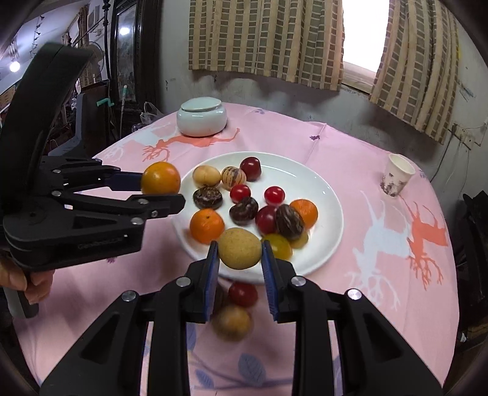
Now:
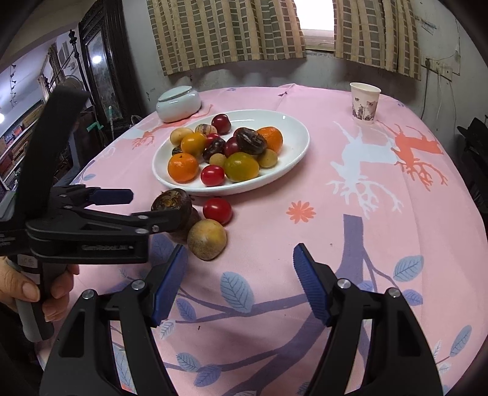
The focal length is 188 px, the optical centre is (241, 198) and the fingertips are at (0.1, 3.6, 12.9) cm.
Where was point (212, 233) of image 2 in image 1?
[238, 321]
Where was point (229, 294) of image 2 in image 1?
[245, 370]
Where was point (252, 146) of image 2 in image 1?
[291, 232]
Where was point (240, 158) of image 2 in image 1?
[276, 243]
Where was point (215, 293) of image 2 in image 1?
[233, 369]
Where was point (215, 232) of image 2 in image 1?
[240, 321]
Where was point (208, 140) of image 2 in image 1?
[237, 192]
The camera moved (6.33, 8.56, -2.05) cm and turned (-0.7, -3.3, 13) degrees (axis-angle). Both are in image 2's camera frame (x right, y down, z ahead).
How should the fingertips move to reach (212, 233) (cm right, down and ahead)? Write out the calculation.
In image 1: (238, 321)
Lens distortion: too large to triangulate
Estimated depth: about 17.8 cm
Right of the camera = (x - centre x) * depth / focal length = (212 - 241) * 17.8 / 188 = -2.7 cm
Down from the camera = (y - centre y) * depth / focal length = (233 - 198) * 17.8 / 188 = 3.3 cm
Offset = (right, down, depth) - fingertips = (-2.7, 3.3, 17.8) - (0.1, 3.6, 12.9) = (-2.8, -0.3, 4.9) cm
Would the fingertips close on that exact spot? no
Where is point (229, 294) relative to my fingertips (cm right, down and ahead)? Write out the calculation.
In image 1: (245, 370)
Lens distortion: too large to triangulate
Estimated depth: about 15.6 cm
Right of the camera: about -1.1 cm
Down from the camera: about 8.8 cm
Offset = (right, down, depth) - fingertips = (-1.1, 8.8, 15.6) - (0.1, 3.6, 12.9) = (-1.2, 5.2, 2.7) cm
Would the fingertips close on that exact spot? no
